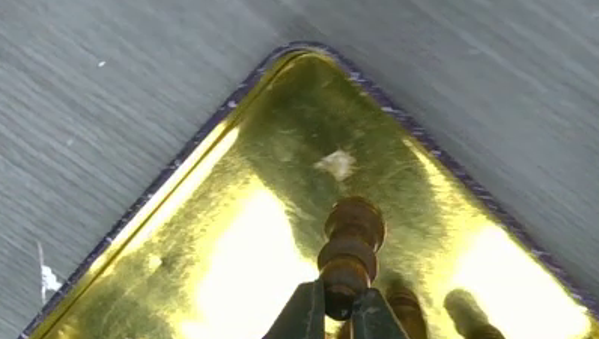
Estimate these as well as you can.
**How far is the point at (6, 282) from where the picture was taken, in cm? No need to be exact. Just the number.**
25

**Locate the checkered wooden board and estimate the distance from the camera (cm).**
checkered wooden board not visible

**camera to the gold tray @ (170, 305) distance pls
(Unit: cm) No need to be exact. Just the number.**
24

